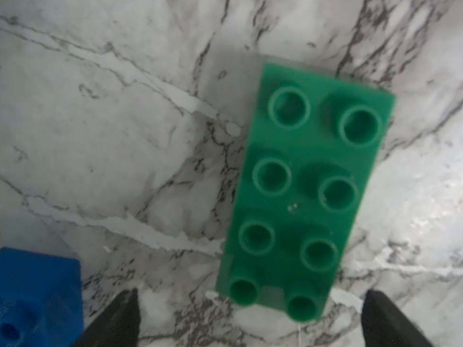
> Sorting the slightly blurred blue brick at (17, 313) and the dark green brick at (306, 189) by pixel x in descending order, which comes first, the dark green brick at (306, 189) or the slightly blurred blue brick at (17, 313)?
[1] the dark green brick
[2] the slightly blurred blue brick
[1]
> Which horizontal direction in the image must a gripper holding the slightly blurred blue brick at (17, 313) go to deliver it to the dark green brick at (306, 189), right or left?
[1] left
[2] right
[2]
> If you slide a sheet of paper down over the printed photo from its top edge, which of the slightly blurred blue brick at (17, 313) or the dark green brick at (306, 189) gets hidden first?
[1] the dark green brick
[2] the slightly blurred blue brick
[1]
